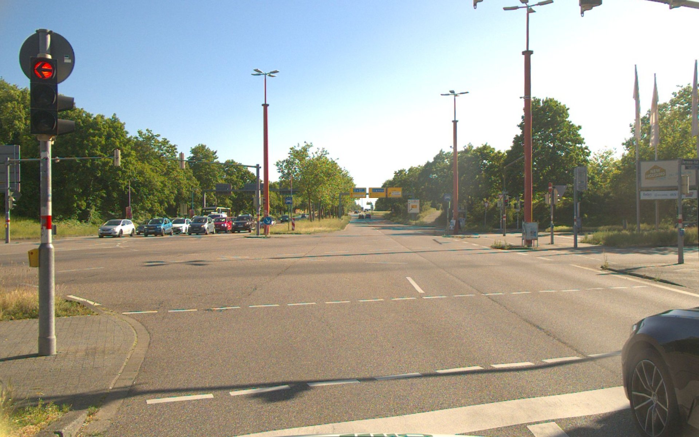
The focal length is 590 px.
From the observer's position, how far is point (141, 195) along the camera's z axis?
74643mm

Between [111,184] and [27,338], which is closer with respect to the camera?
[27,338]

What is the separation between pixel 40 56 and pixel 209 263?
1321 cm

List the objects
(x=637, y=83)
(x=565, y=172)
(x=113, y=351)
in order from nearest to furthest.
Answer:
(x=113, y=351), (x=637, y=83), (x=565, y=172)

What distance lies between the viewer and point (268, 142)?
157 ft

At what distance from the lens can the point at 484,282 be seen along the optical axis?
1433 cm

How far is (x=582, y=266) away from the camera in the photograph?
18.9 meters

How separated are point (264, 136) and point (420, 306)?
39.1 meters

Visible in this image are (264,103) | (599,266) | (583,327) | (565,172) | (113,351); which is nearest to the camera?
(113,351)

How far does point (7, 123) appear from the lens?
74.4m

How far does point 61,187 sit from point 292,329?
64220 mm

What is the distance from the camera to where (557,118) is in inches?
2524

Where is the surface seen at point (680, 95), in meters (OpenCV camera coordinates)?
(21.29, -7.42, 38.40)

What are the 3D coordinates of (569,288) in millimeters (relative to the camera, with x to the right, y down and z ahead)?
(4824, 1581, 13213)

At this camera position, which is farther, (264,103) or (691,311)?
(264,103)

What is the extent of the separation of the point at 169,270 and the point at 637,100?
29762mm

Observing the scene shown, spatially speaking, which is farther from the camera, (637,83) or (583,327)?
(637,83)

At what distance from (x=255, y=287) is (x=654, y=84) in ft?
110

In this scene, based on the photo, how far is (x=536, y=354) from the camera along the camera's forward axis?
677cm

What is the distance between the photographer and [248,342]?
24.7 ft

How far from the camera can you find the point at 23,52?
6.67 m

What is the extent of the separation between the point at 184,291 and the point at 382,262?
29.6 feet

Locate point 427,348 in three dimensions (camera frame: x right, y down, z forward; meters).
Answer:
(0.87, 1.54, 7.13)
